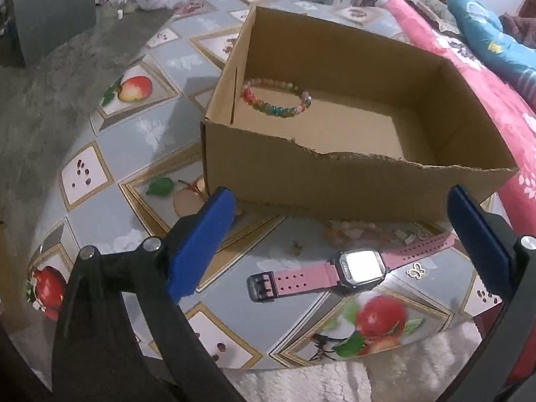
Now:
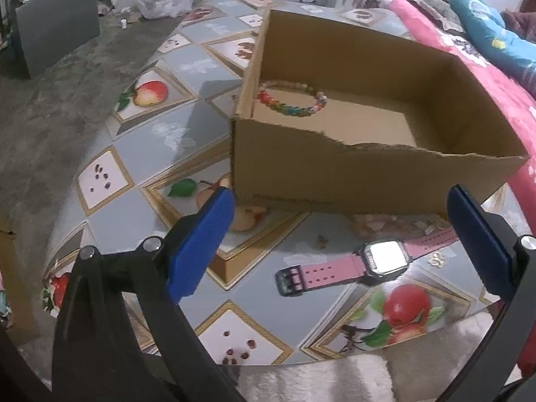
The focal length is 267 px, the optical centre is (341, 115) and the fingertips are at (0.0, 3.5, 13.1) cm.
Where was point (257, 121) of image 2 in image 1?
[226, 125]
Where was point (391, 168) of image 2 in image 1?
[368, 178]
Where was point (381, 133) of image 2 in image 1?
[365, 137]
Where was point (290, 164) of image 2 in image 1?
[261, 169]
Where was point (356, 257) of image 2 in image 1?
[330, 266]
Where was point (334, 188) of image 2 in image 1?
[308, 195]
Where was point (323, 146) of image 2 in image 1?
[294, 153]
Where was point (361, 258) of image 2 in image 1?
[335, 267]
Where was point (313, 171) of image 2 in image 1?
[285, 178]
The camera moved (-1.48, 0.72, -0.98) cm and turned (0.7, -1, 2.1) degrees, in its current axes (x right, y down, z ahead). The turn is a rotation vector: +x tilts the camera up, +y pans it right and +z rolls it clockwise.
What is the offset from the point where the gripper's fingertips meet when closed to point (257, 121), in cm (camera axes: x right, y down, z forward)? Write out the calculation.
Match in image 1: (226, 125)
Lens distortion: too large to triangulate
Estimated depth ≈ 16.7 cm
Right of the camera ≈ -5.5 cm
Down from the camera ≈ 0.4 cm
From the fingertips = (right, down, depth) - fingertips = (-5.5, 0.4, 16.7) - (0.0, 3.5, 13.1) = (-5.5, -3.1, 3.6) cm
Would the fingertips close on that exact spot? no
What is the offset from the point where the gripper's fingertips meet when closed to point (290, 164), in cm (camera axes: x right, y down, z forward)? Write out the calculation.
Match in image 1: (261, 169)
Lens distortion: too large to triangulate
Estimated depth ≈ 19.8 cm
Right of the camera = (x - centre x) × depth / focal length = (290 - 341) × 19.8 / 267 = -3.8 cm
Down from the camera = (y - centre y) × depth / focal length = (164 - 115) × 19.8 / 267 = 3.6 cm
From the fingertips = (right, down, depth) - fingertips = (-3.8, 3.6, 19.8) - (0.0, 3.5, 13.1) = (-3.8, 0.1, 6.7) cm
Would the fingertips close on that exact spot? no
